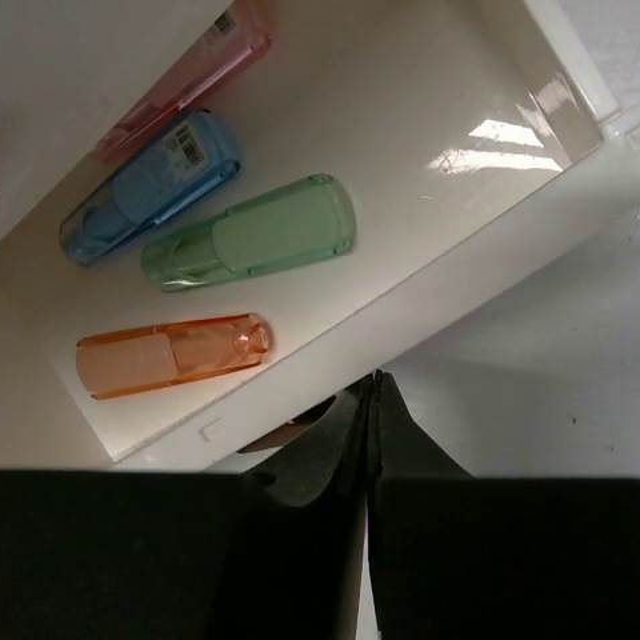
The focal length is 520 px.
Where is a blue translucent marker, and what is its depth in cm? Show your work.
Pixel: (192, 156)
Endpoints: (126, 161), (166, 220)
Span in the image = sqrt((166 - 126)**2 + (220 - 161)**2) = 71 px
Physical span ~ 2.5 cm
Depth = focal length * physical span / span in the image = 520 * 2.5 / 71 = 18.3 cm
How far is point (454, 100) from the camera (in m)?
0.174
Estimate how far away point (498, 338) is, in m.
0.189
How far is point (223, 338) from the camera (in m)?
0.195
